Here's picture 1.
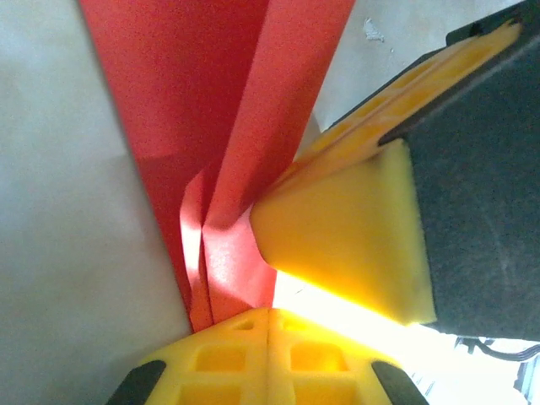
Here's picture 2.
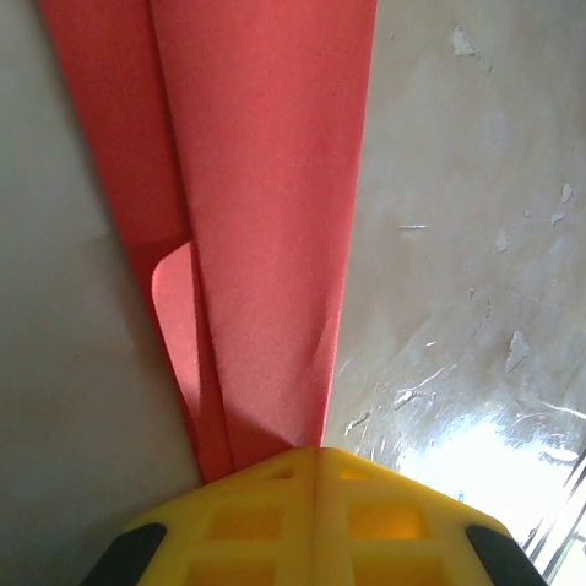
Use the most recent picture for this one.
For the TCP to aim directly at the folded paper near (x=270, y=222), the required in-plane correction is 7 millimetres left and 50 millimetres up.
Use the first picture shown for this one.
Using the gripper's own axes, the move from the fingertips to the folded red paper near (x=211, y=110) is 11 millimetres left, 60 millimetres up and 1 millimetre back.
